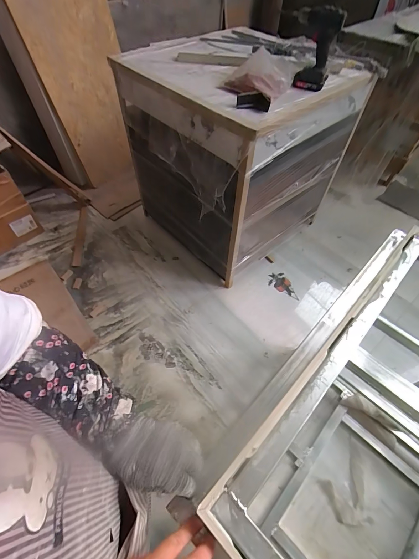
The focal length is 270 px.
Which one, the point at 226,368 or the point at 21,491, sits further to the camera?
the point at 226,368

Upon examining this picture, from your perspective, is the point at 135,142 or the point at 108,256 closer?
the point at 135,142

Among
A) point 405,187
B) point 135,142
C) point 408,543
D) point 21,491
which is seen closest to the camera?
point 21,491

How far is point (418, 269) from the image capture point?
4.973 feet

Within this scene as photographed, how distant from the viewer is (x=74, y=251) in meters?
1.635

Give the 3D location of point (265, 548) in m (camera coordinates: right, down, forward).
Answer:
(0.064, 0.309, 0.311)

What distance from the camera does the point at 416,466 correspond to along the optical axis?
104.7cm

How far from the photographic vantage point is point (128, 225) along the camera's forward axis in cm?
178.7

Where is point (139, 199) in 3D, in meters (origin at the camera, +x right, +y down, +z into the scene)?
(-0.476, -0.538, 1.827)

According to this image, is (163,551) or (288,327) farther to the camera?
(288,327)

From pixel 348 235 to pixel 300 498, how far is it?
1520 mm

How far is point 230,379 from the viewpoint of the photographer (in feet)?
4.144

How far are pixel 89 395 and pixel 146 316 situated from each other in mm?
1081

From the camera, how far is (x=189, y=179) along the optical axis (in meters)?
1.227

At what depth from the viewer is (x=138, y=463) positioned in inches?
13.23

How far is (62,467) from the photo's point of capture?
240mm

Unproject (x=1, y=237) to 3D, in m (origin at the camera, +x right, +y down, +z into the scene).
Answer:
(-1.173, -0.236, 1.523)

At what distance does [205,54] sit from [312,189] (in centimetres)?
82.4

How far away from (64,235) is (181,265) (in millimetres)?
765

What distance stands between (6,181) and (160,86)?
3.043 feet

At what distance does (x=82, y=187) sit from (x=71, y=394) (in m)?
1.868

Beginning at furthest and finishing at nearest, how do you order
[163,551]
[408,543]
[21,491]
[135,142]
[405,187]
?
[405,187] > [135,142] > [408,543] > [163,551] > [21,491]

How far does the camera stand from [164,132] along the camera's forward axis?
1168 millimetres
